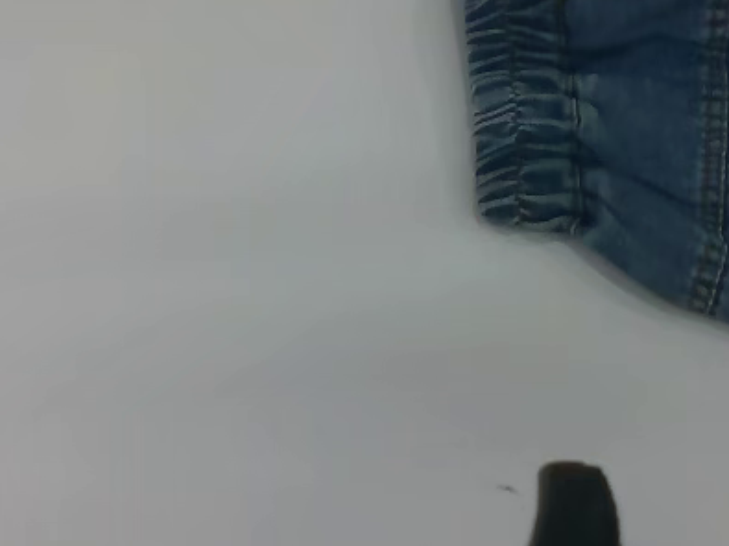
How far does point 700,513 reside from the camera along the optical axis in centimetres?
39.0

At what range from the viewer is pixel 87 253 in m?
0.468

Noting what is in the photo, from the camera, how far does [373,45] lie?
506mm

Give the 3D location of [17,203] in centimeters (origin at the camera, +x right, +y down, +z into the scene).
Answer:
(-14.1, -2.8, 48.0)

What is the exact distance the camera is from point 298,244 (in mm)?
461

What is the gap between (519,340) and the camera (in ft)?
1.418

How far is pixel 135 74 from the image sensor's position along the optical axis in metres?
0.504

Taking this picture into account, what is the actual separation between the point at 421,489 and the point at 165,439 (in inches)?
3.84

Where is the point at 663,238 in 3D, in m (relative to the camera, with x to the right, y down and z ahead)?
(0.112, -0.013, 0.418)

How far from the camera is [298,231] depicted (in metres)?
0.464

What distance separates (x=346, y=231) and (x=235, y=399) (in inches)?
3.25

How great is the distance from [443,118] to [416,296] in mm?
86

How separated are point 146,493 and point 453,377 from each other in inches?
4.68

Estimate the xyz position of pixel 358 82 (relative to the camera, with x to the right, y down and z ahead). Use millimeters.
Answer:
(-2, -84, 497)

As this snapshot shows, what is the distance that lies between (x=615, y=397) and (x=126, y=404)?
0.184 meters

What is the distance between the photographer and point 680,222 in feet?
1.374

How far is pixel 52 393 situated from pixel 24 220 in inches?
3.10

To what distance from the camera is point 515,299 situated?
44.1 centimetres
